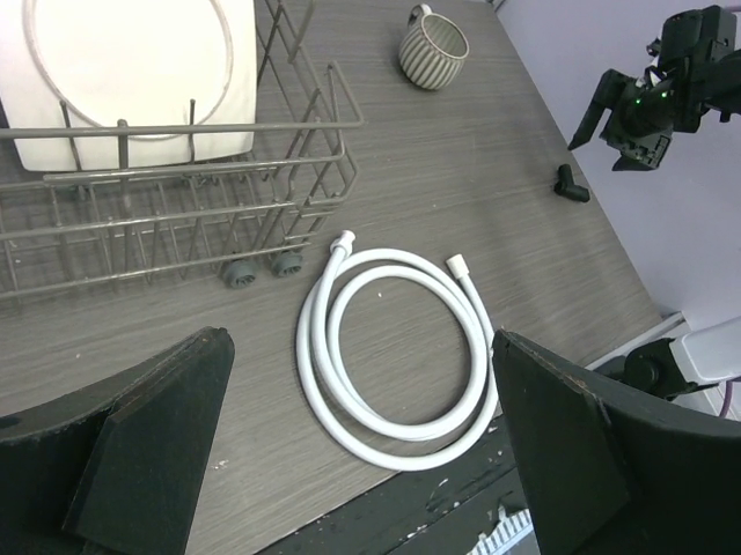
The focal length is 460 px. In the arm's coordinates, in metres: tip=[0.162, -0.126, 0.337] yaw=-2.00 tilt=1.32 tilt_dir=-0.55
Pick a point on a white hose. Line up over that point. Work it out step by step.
White hose: pixel (317, 335)
Going straight down, the gripper lands at: (220, 428)
Gap right in the picture ≈ 0.083 m
Gap up in the picture ≈ 0.093 m
Picture right, in the arm's axes = (cos(yaw), sin(yaw)) = (cos(-2.00), sin(-2.00)) = (-0.416, -0.909)
Picture up, in the arm's axes = (-sin(yaw), cos(yaw)) = (0.909, -0.416)
Move = gap right * picture right + gap up * picture up = 0.083 * (-0.416, -0.909) + 0.093 * (0.909, -0.416) = (0.050, -0.114) m
New position = tip + move = (0.162, -0.126) + (0.050, -0.114) = (0.212, -0.240) m
Distance to move = sqrt(0.050^2 + (-0.114)^2) = 0.124 m
Lined up to begin with (within 0.02 m)? 0.124 >= 0.02, so no
